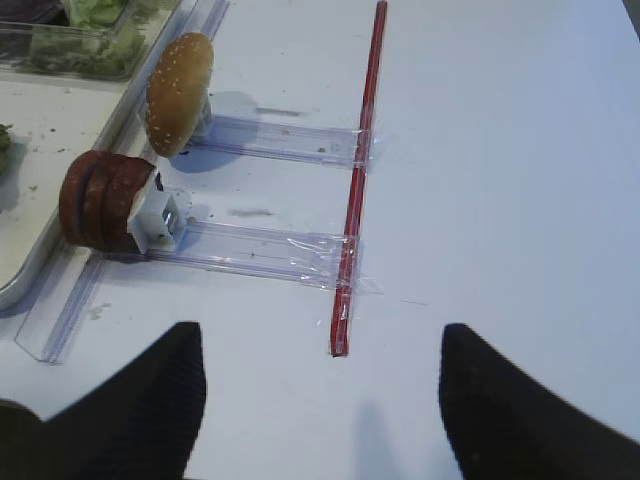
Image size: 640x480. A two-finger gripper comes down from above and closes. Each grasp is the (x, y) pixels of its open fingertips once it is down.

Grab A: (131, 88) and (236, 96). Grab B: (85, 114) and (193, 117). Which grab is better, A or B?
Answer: A

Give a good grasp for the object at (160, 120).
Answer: [[137, 88], [229, 102]]

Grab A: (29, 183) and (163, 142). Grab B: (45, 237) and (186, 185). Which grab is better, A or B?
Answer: B

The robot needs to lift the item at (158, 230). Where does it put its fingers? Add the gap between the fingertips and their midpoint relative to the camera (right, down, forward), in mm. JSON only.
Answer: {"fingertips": [[46, 240], [185, 185]], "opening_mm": 89, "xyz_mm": [-130, -9, 314]}

